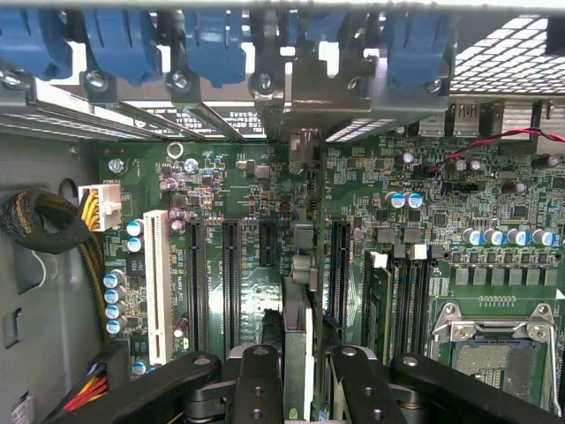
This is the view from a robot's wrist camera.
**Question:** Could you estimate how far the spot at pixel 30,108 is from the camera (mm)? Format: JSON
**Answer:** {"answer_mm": 89}

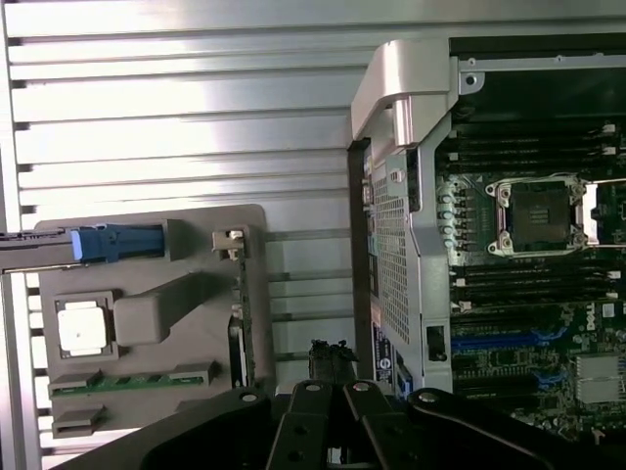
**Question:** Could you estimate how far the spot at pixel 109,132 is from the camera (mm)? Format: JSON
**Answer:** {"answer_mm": 370}

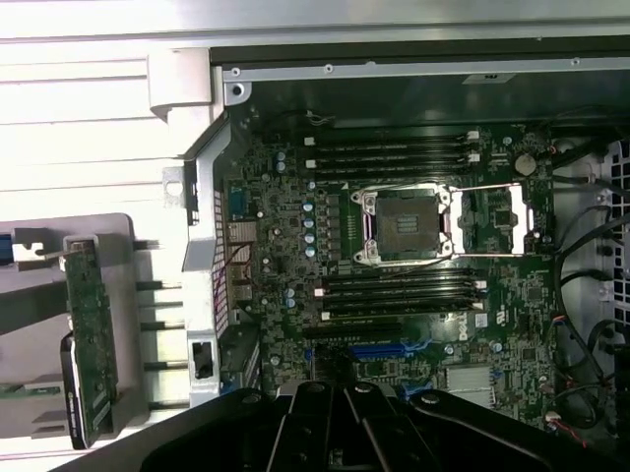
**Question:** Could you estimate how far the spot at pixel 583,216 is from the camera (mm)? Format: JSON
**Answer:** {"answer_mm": 369}

